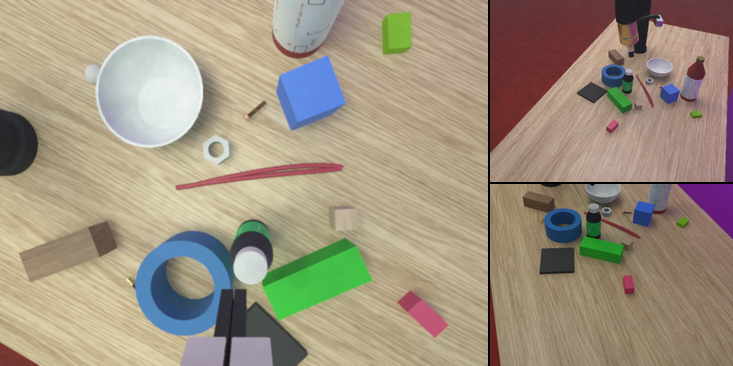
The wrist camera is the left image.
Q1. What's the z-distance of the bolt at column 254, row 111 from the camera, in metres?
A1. Approx. 0.305 m

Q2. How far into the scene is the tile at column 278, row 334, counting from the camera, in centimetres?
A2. Approx. 31.3 cm

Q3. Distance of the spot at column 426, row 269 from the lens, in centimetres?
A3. Approx. 30.8 cm

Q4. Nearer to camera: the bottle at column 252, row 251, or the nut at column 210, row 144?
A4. The bottle

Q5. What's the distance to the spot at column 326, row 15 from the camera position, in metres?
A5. Approx. 0.227 m

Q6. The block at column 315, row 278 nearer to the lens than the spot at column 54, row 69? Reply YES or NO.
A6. YES

